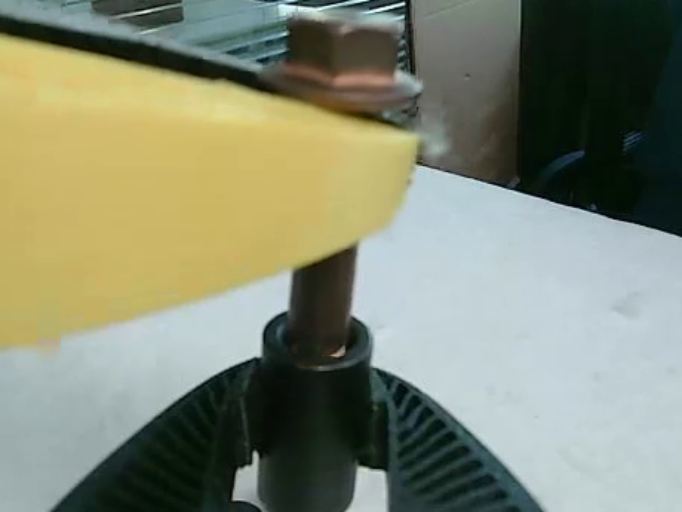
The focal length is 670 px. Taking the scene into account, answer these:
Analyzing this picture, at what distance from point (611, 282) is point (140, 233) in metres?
0.367

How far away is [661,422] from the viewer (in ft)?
0.976

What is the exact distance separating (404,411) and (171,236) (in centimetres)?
6.3

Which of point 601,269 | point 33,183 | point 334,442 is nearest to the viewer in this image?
point 33,183

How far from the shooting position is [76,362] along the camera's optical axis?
33.1 centimetres

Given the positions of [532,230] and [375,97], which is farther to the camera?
[532,230]

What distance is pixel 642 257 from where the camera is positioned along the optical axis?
1.363 ft

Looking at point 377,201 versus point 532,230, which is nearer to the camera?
point 377,201

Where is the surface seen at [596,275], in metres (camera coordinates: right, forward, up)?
(0.151, 0.396, -0.011)

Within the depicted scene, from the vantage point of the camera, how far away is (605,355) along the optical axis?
1.101ft

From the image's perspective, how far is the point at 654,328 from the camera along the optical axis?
35.5 cm

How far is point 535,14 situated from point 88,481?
2.024 metres

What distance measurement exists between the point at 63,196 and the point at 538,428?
10.57 inches

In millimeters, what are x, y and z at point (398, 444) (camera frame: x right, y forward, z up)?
(9, 108, -31)

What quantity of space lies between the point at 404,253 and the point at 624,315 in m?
0.129

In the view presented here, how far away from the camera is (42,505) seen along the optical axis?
0.850 ft

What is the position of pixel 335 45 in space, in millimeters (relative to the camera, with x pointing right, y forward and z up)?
(-1, 94, 29)

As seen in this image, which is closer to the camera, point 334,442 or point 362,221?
point 362,221

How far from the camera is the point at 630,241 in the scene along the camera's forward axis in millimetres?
432

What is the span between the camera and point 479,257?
0.411 meters

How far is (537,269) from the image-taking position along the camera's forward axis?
401 millimetres

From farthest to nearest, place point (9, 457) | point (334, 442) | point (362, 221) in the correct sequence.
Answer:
point (9, 457), point (334, 442), point (362, 221)
